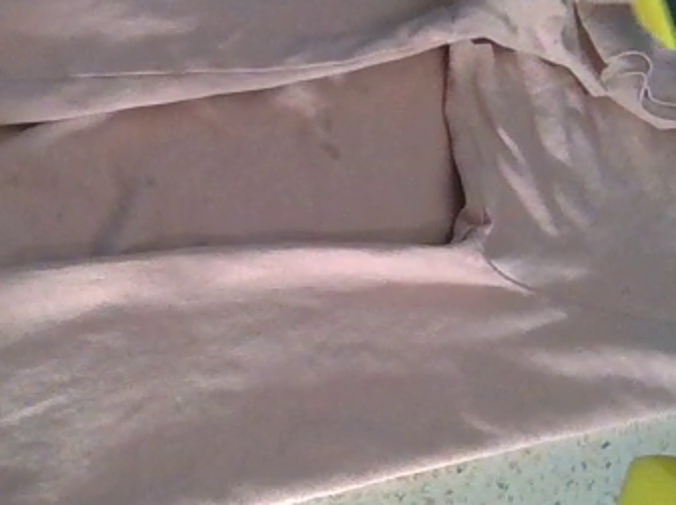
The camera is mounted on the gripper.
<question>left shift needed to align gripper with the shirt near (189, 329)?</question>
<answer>Yes</answer>
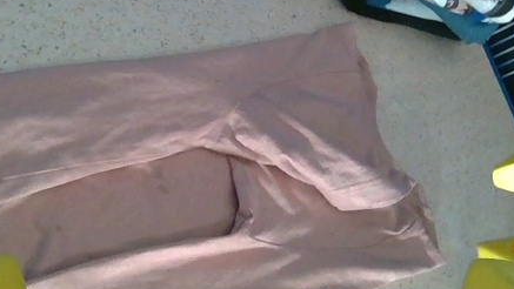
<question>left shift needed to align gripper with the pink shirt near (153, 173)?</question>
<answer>Yes</answer>
